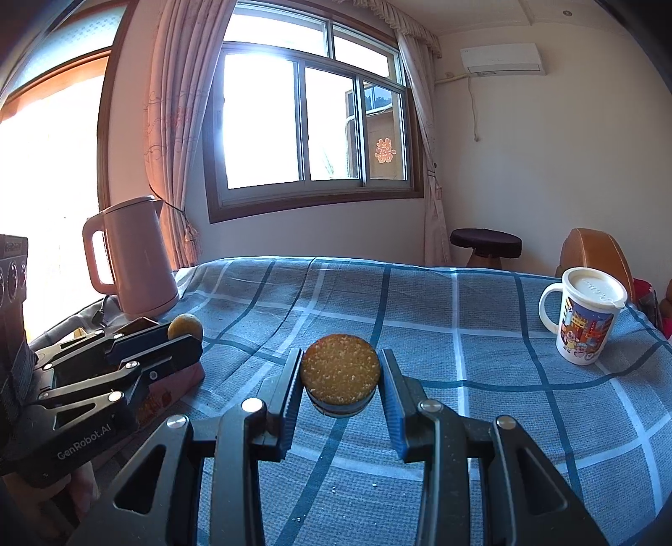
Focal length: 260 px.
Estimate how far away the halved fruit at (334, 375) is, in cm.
10.9
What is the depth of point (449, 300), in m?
0.34
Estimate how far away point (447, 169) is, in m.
2.16
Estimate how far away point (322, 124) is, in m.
1.47
